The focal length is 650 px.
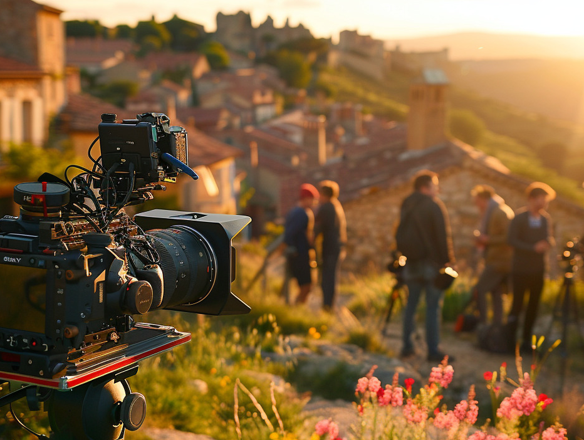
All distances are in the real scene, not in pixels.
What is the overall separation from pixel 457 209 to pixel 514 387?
37.9ft

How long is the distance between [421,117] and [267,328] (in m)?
16.8

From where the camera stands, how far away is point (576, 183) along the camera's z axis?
55.1 m

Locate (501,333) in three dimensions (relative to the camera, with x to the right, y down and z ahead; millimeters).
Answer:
(2294, 1238, 6974)

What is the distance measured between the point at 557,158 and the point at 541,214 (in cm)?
6355

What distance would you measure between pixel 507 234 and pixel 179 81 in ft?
227

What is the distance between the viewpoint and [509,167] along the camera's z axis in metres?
46.2

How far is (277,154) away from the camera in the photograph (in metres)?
44.4

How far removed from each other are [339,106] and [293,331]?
178 ft

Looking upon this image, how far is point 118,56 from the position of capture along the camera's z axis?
75.8 metres

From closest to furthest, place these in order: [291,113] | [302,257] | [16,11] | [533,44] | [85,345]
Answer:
[85,345], [302,257], [533,44], [16,11], [291,113]

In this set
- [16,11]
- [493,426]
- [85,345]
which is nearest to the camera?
[85,345]

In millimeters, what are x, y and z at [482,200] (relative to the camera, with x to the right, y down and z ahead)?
(2183, -227, 7337)

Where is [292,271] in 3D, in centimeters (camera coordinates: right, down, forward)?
(1, 66, 831)

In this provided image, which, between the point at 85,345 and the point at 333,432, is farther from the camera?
the point at 333,432

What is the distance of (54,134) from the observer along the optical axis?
23330 millimetres

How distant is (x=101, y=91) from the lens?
203ft

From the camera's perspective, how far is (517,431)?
9.29 feet

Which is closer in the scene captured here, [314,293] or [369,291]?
[369,291]

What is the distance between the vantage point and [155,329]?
2.47m

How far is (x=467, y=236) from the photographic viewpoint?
15.8 metres

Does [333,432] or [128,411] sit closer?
[128,411]

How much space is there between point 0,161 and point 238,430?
761 inches
